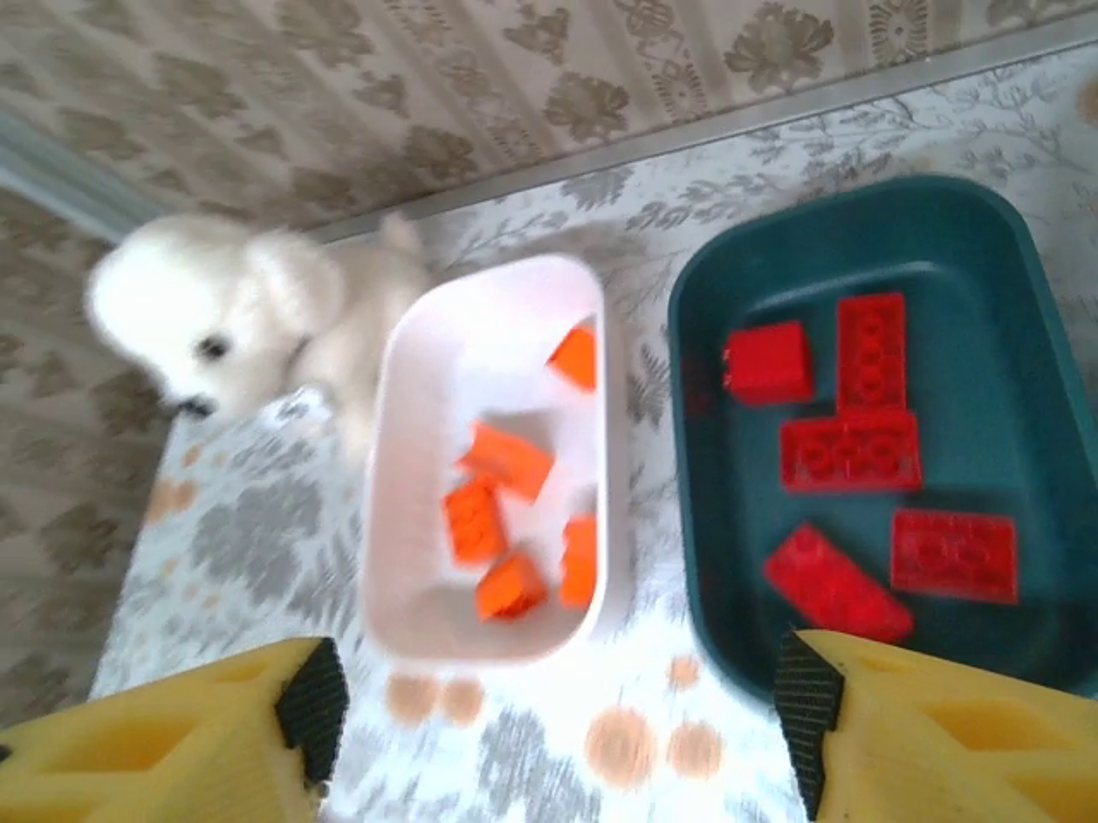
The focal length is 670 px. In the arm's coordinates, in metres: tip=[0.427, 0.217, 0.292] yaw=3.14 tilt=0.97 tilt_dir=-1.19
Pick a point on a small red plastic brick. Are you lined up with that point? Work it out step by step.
Small red plastic brick: pixel (947, 552)
Spot straight below the gripper: (838, 696)
Gap right in the image ≈ 0.060 m
Gap up in the image ≈ 0.057 m
Image right, in the arm's axes = (cos(yaw), sin(yaw)) = (cos(3.14), sin(3.14)) = (-1.000, 0.002)
Image up, in the arm's axes = (-sin(yaw), cos(yaw)) = (-0.002, -1.000)
Move = gap right * image right + gap up * image up = 0.060 * (-1.000, 0.002) + 0.057 * (-0.002, -1.000) = (-0.060, -0.057) m
Target = tip + move = (0.427, 0.217) + (-0.060, -0.057) = (0.367, 0.160) m
Length of the move = sqrt((-0.060)^2 + (-0.057)^2) = 0.083 m
Lined up (within 0.02 m)? 0.083 >= 0.02, so no
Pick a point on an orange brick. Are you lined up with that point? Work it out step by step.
Orange brick: pixel (512, 587)
Spot straight below the gripper: (838, 696)
Gap right in the image ≈ -0.161 m
Gap up in the image ≈ 0.062 m
Image right, in the arm's axes = (cos(yaw), sin(yaw)) = (cos(3.14), sin(3.14)) = (-1.000, 0.002)
Image up, in the arm's axes = (-sin(yaw), cos(yaw)) = (-0.002, -1.000)
Move = gap right * image right + gap up * image up = -0.161 * (-1.000, 0.002) + 0.062 * (-0.002, -1.000) = (0.161, -0.062) m
Target = tip + move = (0.427, 0.217) + (0.161, -0.062) = (0.588, 0.155) m
Length of the move = sqrt(0.161^2 + (-0.062)^2) = 0.173 m
Lined up (within 0.02 m)? 0.173 >= 0.02, so no
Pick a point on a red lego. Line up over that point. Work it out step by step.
Red lego: pixel (767, 359)
Spot straight below the gripper: (838, 696)
Gap right in the image ≈ -0.001 m
Gap up in the image ≈ 0.166 m
Image right, in the arm's axes = (cos(yaw), sin(yaw)) = (cos(3.14), sin(3.14)) = (-1.000, 0.002)
Image up, in the arm's axes = (-sin(yaw), cos(yaw)) = (-0.002, -1.000)
Move = gap right * image right + gap up * image up = -0.001 * (-1.000, 0.002) + 0.166 * (-0.002, -1.000) = (0.001, -0.166) m
Target = tip + move = (0.427, 0.217) + (0.001, -0.166) = (0.428, 0.051) m
Length of the move = sqrt(0.001^2 + (-0.166)^2) = 0.166 m
Lined up already (within 0.02 m)? 0.166 >= 0.02, so no
